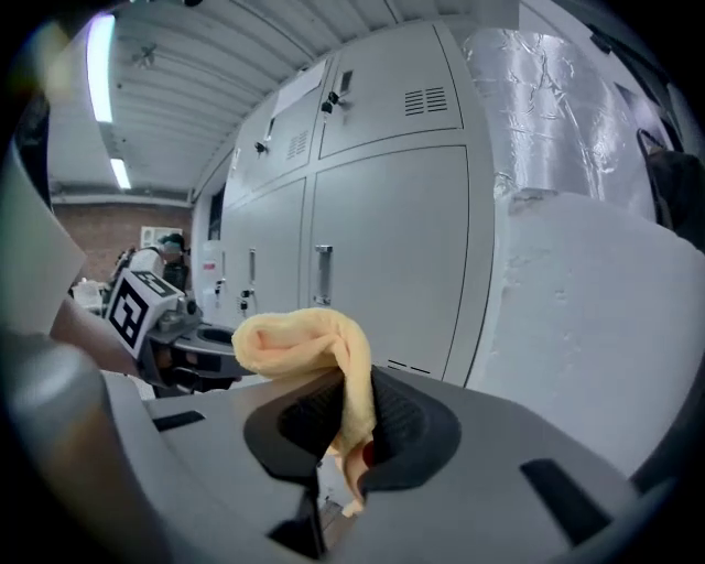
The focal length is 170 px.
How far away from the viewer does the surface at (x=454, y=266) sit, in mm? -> 184 millimeters
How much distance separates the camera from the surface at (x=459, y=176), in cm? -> 16.7 centimeters
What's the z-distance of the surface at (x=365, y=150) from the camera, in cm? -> 23.1 centimeters
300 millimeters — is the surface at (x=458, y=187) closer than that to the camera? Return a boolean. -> True
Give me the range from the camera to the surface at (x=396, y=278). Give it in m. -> 0.226 meters
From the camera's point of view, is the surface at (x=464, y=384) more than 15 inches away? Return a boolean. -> False
